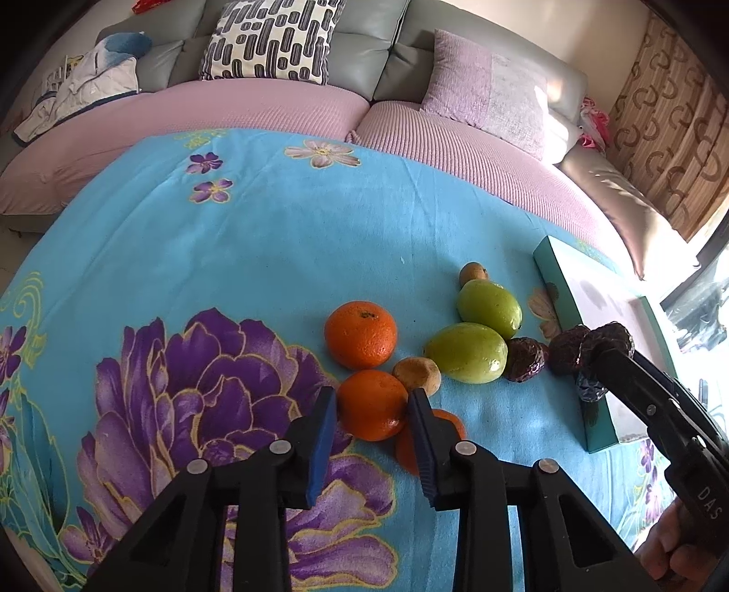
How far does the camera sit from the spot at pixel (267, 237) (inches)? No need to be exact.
Looks like 7 in.
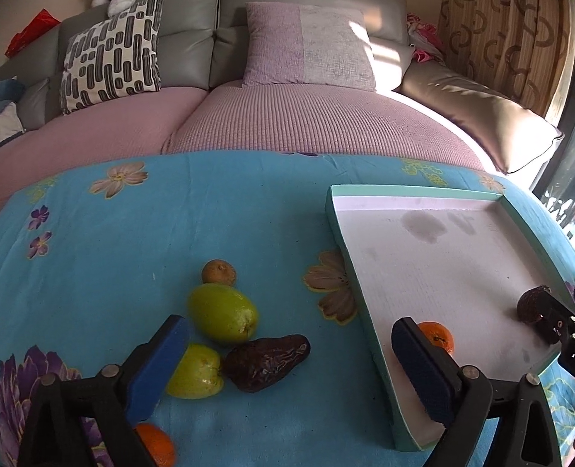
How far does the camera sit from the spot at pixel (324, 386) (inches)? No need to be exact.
Looks like 6 in.
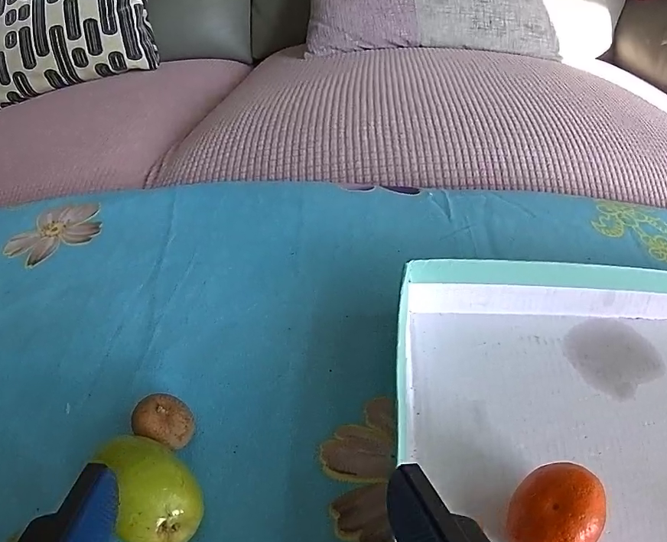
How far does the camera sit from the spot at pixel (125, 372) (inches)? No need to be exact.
Looks like 8 in.
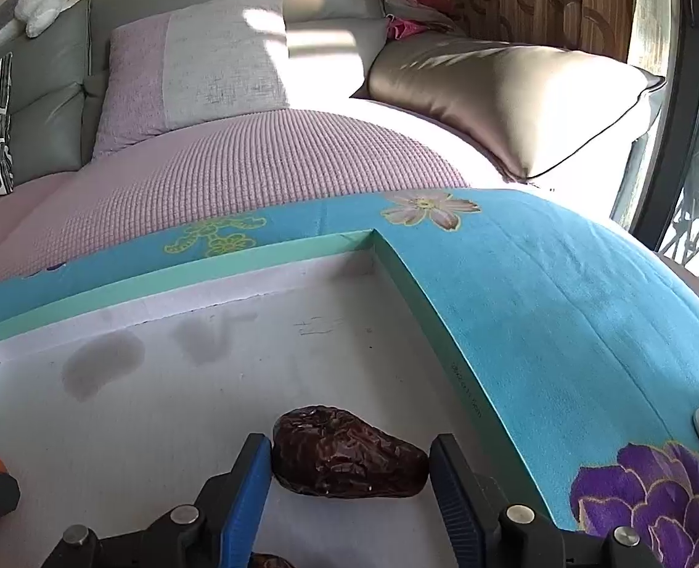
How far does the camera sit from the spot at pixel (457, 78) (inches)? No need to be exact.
Looks like 20 in.
